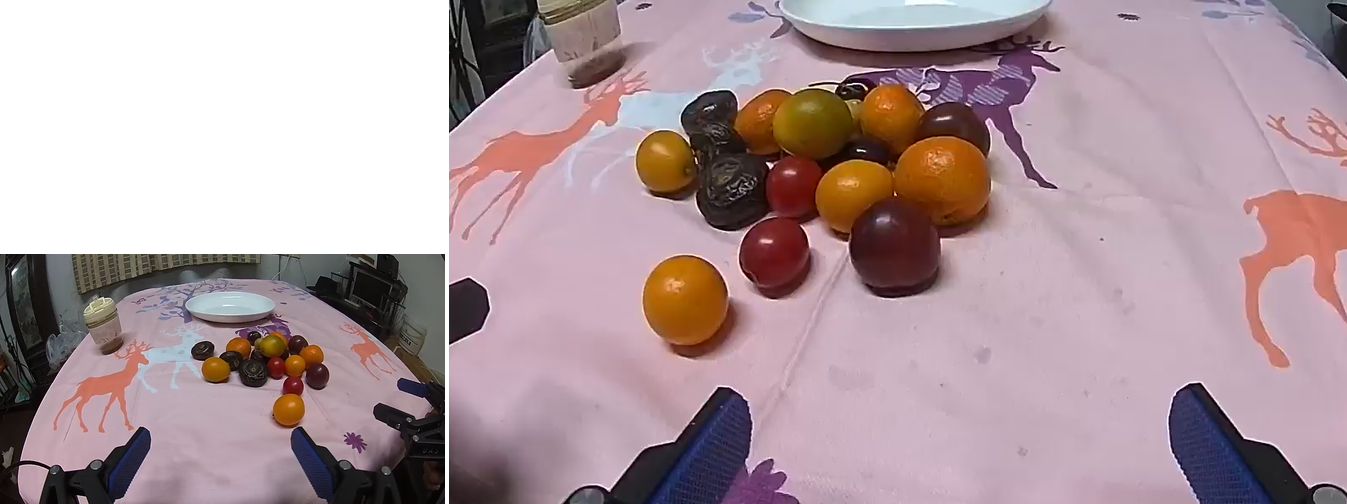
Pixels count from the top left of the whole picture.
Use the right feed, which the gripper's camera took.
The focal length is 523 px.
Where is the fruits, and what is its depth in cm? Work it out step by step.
Location: (831, 182)
Endpoints: (820, 217), (884, 166)
Span in the image = √((884 − 820)² + (217 − 166)²) = 82 px
Actual span ≈ 3.9 cm
Depth = focal length × actual span ÷ span in the image = 523 × 3.9 ÷ 82 = 24.9 cm
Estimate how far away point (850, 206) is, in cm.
23.5
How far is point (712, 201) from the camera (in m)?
0.243
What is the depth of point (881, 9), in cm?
48.9
